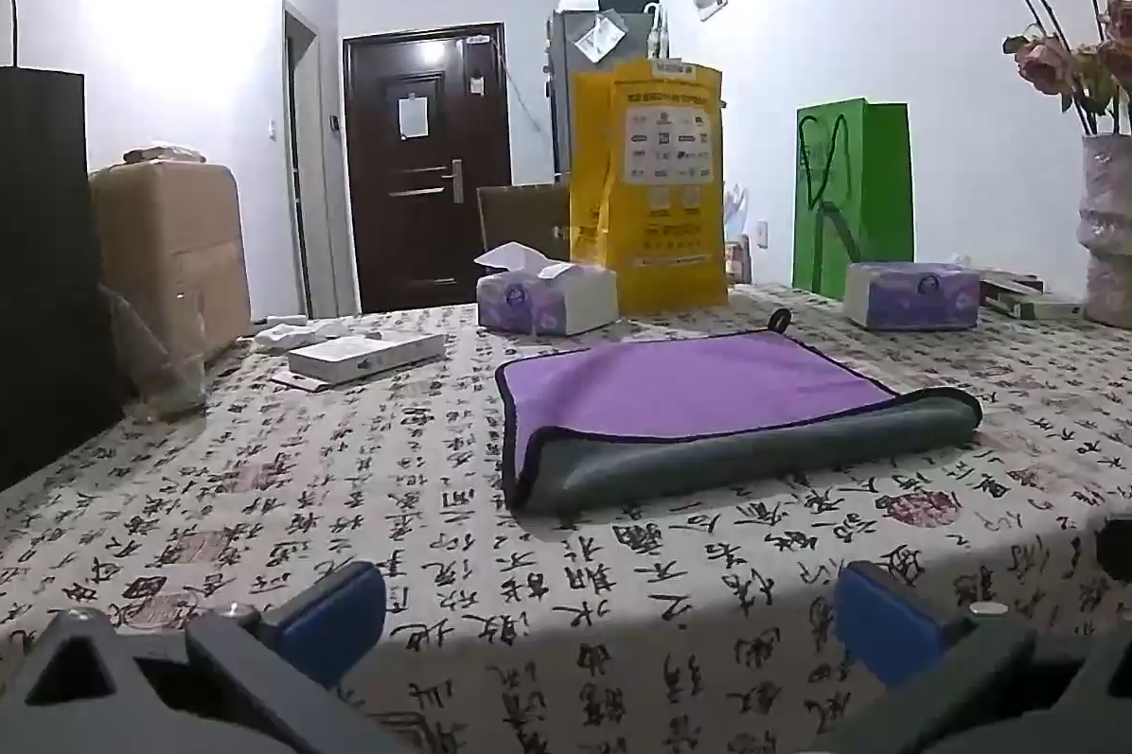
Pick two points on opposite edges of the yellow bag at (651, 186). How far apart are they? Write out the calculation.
Physical size ≈ 19.0 cm
Endpoints: (571, 189), (721, 185)
Size in the image = √((721 − 571)² + (189 − 185)²) = 150 px
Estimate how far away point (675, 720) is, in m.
0.27
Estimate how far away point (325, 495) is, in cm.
38.2
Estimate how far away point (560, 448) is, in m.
0.38
